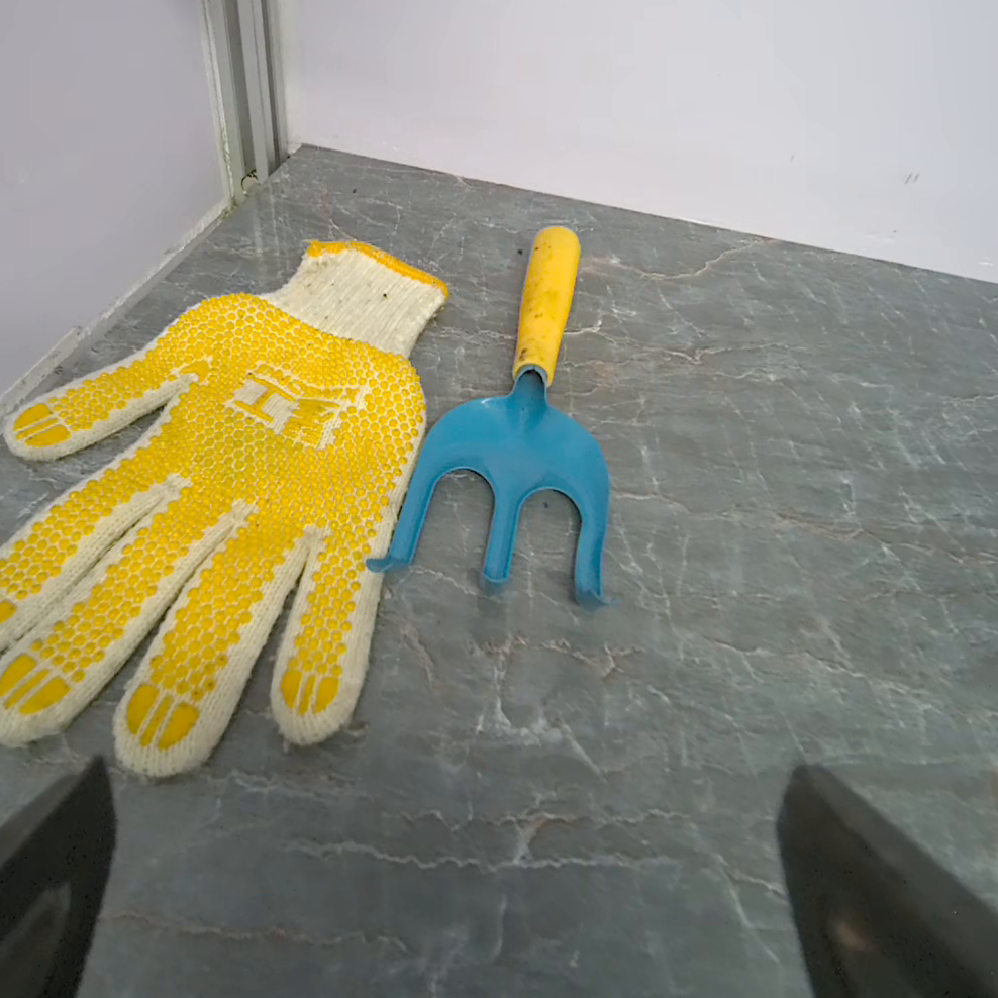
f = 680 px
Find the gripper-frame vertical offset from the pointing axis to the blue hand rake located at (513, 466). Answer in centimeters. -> The TCP, moving up or down in the end effector's frame to center on the blue hand rake located at (513, 466), needs to go 4.1 cm down.
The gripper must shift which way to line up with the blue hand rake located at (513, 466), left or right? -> Going by the photo, right.
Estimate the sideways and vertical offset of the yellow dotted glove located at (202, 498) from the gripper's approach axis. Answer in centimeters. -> Aligning the claw with the yellow dotted glove located at (202, 498) in the end effector's frame takes 7.8 cm left and 4.3 cm down.
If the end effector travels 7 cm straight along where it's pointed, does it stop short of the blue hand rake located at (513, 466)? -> Yes.
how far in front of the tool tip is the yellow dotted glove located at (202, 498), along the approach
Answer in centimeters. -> Around 14.1 cm to go.
